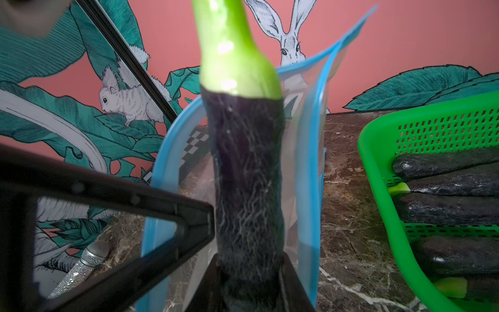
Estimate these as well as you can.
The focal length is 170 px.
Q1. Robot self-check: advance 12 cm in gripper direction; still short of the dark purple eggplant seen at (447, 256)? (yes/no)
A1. no

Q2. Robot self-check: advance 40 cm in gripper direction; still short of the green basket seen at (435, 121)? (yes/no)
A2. no

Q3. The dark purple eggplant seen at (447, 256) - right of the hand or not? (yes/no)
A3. yes

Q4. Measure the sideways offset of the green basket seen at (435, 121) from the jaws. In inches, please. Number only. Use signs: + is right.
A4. 11.1

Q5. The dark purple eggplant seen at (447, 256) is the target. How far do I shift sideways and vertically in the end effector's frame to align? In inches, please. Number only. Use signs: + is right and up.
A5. (8.9, -3.6)

